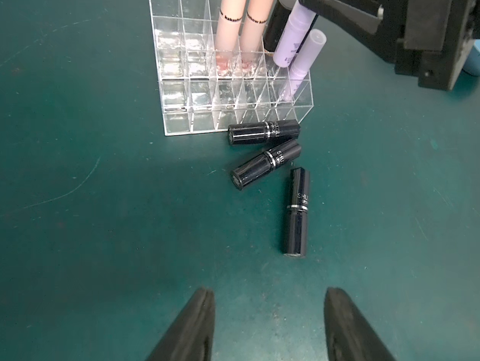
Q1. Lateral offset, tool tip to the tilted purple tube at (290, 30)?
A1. Right: 0.016 metres

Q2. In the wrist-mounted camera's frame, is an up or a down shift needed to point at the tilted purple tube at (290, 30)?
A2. Up

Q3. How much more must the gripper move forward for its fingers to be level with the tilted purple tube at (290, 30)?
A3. About 0.153 metres

